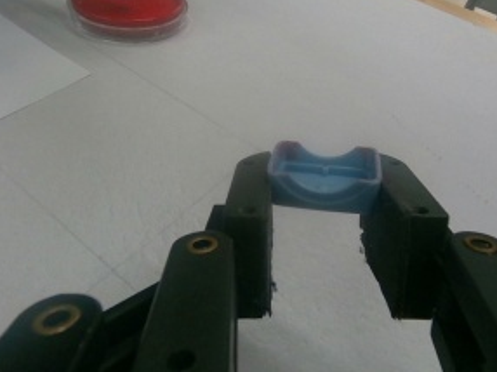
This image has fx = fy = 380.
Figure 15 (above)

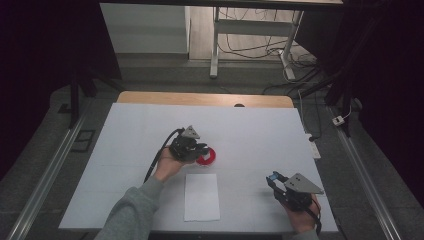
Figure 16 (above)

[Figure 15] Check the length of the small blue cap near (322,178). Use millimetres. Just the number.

27

